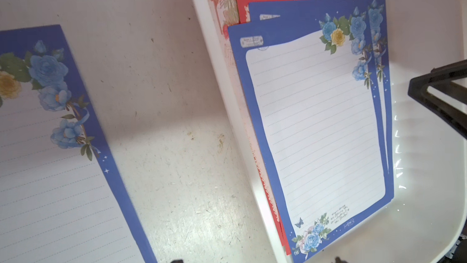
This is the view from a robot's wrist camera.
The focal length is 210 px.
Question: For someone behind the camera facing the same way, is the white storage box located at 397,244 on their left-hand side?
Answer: No.

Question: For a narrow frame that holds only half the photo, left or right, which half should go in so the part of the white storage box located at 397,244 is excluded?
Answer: Left.

